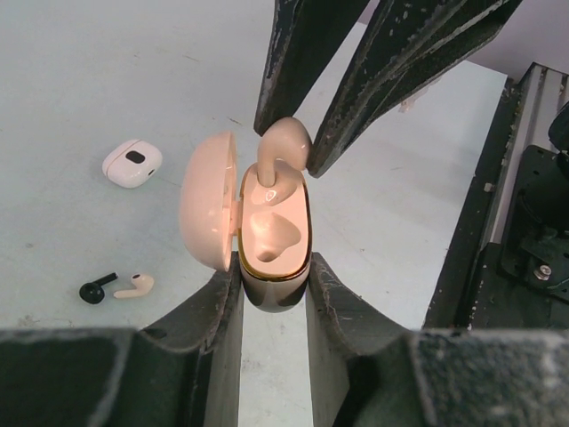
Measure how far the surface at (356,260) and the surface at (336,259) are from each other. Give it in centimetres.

about 1.9 centimetres

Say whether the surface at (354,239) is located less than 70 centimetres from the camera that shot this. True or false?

true

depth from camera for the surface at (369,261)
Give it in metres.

about 0.348 metres

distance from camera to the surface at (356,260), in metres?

about 0.347 metres

